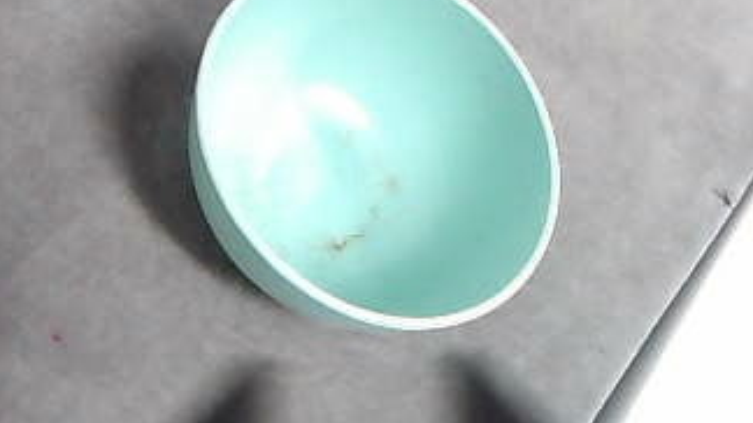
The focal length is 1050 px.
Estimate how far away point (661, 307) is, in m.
0.41
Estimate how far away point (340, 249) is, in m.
0.35
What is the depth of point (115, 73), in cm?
34.5
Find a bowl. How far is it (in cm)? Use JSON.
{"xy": [375, 145], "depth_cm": 37.3}
